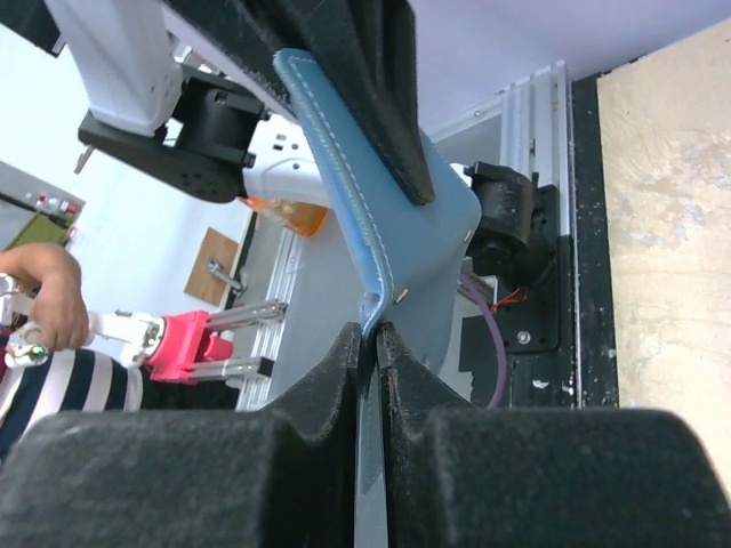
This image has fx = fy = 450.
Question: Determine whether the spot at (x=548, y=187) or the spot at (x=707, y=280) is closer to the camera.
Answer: the spot at (x=707, y=280)

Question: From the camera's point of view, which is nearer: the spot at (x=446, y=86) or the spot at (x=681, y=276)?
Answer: the spot at (x=681, y=276)

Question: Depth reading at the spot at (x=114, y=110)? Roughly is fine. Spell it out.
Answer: thirteen inches

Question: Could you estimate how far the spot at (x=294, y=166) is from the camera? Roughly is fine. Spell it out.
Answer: fifteen inches

